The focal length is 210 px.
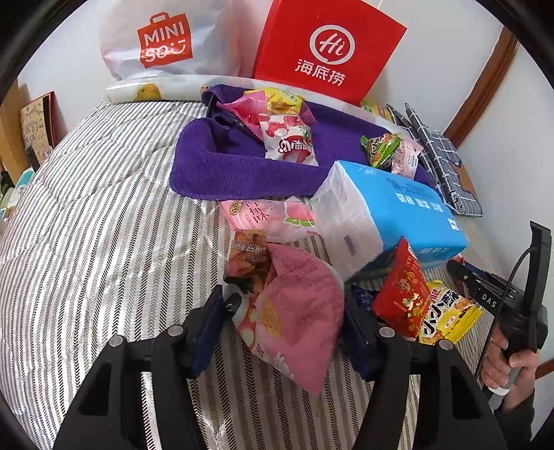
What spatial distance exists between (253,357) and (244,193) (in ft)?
0.40

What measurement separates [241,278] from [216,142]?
140mm

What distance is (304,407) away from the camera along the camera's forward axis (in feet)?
0.32

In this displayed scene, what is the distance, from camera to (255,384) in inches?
3.91

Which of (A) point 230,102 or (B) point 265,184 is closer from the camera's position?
(B) point 265,184

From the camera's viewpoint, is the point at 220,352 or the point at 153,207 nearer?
the point at 220,352

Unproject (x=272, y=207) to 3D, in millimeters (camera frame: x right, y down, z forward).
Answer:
(-6, -20, 148)

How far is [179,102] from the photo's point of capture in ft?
0.88

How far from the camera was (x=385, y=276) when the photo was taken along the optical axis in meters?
0.17

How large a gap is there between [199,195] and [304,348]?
0.14 meters

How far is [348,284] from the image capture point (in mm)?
156

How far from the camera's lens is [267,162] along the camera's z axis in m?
0.16

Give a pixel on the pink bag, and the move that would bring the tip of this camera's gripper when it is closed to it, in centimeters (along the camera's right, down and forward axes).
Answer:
(294, 312), offset (0.6, -0.1, -4.0)

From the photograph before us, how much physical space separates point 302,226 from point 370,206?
49mm

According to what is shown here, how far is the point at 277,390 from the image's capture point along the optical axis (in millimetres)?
100

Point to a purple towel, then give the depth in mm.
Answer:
[235, 170], 155 mm

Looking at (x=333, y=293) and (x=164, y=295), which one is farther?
(x=164, y=295)

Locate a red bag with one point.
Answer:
(325, 52)

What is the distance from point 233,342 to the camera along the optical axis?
11.0 cm

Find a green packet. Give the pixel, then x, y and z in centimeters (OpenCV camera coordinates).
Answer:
(381, 149), at (14.5, -12.5, 26.8)

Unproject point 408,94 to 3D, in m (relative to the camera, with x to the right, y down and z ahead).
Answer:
(0.370, -0.412, 0.438)

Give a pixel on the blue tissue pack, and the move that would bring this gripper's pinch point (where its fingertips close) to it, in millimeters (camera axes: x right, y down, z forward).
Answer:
[391, 215], offset (76, -49, 1)

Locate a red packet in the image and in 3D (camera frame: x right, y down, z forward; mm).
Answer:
(403, 294), at (68, 33, 102)
